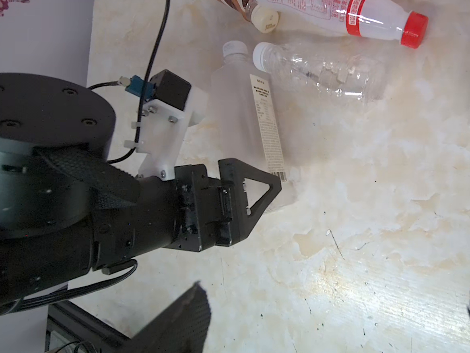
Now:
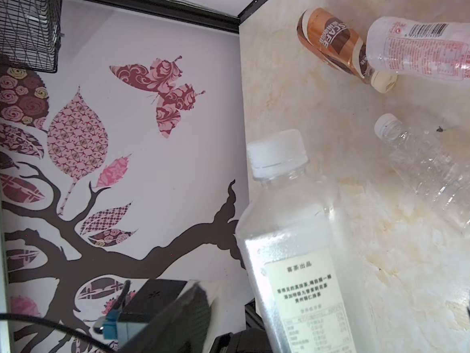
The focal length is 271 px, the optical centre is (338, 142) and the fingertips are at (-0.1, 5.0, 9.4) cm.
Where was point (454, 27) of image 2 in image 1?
out of view
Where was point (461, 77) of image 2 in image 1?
[329, 16]
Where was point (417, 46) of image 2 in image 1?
out of view
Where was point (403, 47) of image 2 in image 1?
out of view
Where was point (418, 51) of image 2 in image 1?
out of view
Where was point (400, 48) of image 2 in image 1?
out of view
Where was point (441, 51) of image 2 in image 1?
out of view
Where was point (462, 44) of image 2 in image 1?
out of view
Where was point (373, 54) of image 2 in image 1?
out of view
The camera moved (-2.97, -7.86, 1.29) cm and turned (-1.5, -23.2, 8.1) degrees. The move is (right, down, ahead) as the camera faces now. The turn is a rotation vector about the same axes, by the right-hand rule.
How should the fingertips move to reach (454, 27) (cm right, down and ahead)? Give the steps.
Match in image 1: out of view, so can't triangulate
Depth ≈ 24.9 cm
Right of the camera ≈ 10.7 cm
Down from the camera ≈ -9.9 cm
From the fingertips = (right, down, depth) - fingertips = (10.7, -9.9, 24.9) - (-0.1, 5.0, 9.4) = (10.8, -14.9, 15.5) cm
Is that point where the fingertips would close? no
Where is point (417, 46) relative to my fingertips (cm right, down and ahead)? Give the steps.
Match in image 1: out of view, so can't triangulate
Depth ≈ 26.5 cm
Right of the camera ≈ 7.8 cm
Down from the camera ≈ -8.8 cm
From the fingertips = (right, down, depth) - fingertips = (7.8, -8.8, 26.5) - (-0.1, 5.0, 9.4) = (7.9, -13.8, 17.1) cm
Is that point where the fingertips would close? no
